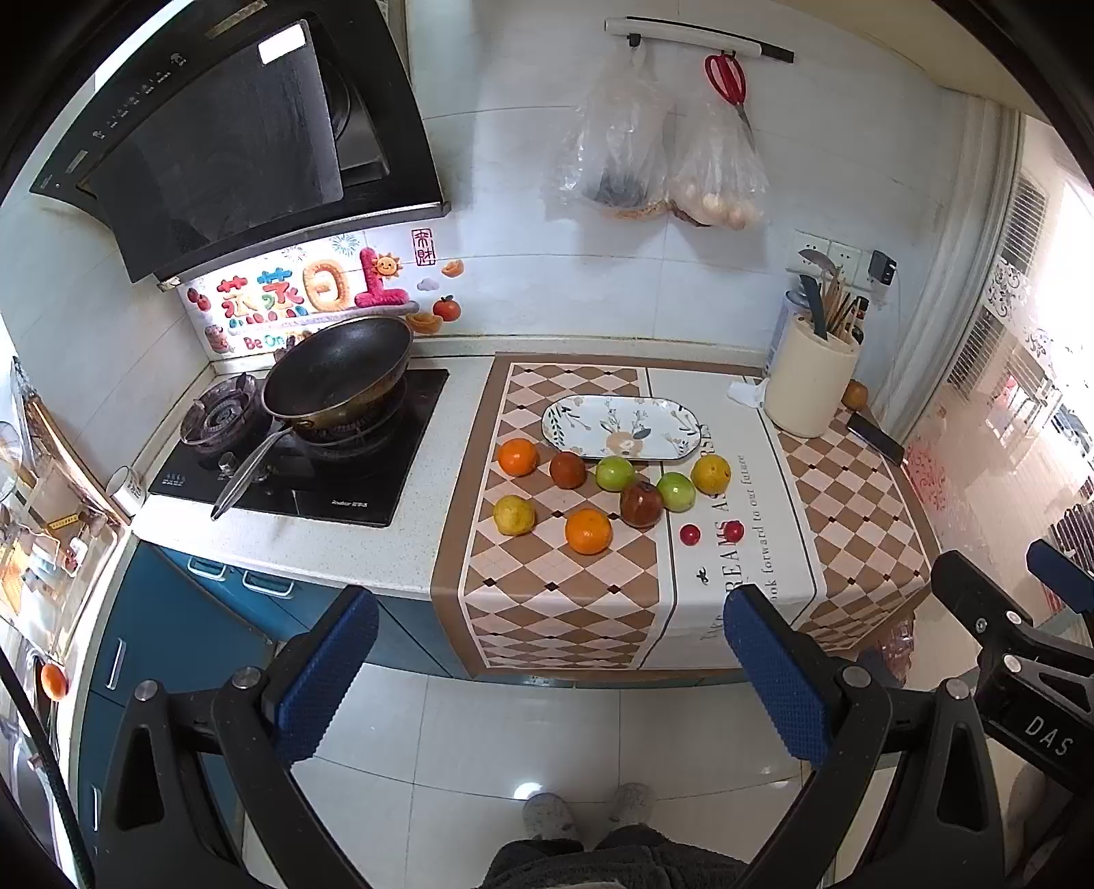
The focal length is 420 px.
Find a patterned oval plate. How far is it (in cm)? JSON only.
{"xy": [582, 424], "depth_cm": 74.7}
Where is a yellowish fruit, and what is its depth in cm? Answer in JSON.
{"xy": [514, 513], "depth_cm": 57.6}
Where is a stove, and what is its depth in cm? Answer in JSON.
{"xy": [359, 485], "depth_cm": 66.4}
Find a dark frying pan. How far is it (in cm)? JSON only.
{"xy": [328, 381], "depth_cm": 75.9}
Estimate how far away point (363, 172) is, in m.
0.536
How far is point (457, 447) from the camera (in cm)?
72.6
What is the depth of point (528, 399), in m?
0.809
